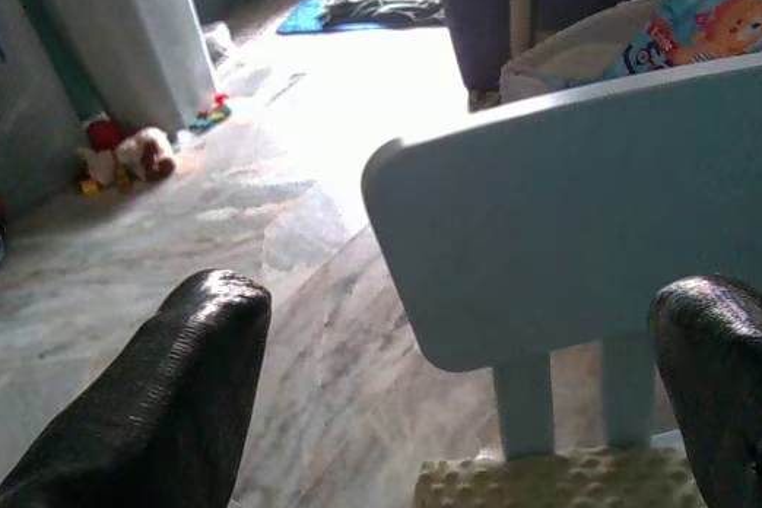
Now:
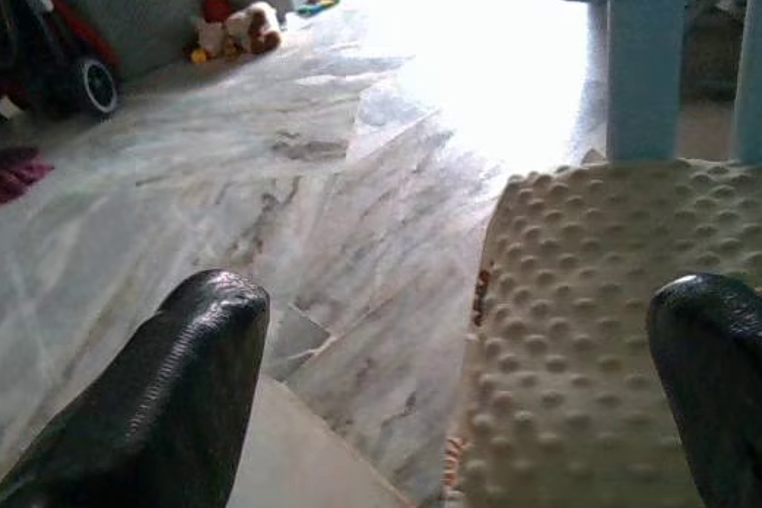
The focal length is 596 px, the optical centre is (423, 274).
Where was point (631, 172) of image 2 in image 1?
[522, 473]
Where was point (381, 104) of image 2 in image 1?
[286, 243]
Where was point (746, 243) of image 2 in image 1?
out of view
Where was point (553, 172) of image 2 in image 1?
[459, 468]
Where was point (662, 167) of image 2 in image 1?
[545, 464]
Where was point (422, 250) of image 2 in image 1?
[344, 418]
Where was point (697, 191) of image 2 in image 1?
[575, 491]
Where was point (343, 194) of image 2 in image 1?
hidden
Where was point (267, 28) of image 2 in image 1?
[161, 155]
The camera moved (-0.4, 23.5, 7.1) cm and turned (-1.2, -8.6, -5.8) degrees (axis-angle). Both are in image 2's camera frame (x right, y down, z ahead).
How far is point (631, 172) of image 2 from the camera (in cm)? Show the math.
In image 1: (522, 473)
Lens distortion: small
Corrected for the turn = (522, 473) rotated by (1.2, 8.6, 5.8) degrees = (595, 480)
Disparity in y = 480 - 172 = 308 px
Pixels from centre = 480 - 274 = 206 px
Depth = (focal length · move down - pixels from centre · move ahead) / disparity = (596 · 23.5 - 206 · 7.1) / 308 = (14006 - 1462.6) / 308 = 12543.4 / 308 = 40.7 cm
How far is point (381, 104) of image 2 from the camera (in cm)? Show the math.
In image 1: (286, 243)
Lens distortion: small
Corrected for the turn = (286, 243) rotated by (1.2, 8.6, 5.8) degrees = (382, 222)
Disparity in y = 222 - 104 = 118 px
Pixels from centre = 222 - 274 = -52 px
Depth = (focal length · move down - pixels from centre · move ahead) / disparity = (596 · 23.5 - (-52) · 7.1) / 118 = (14006 - (-369.2)) / 118 = 14375.2 / 118 = 121.8 cm
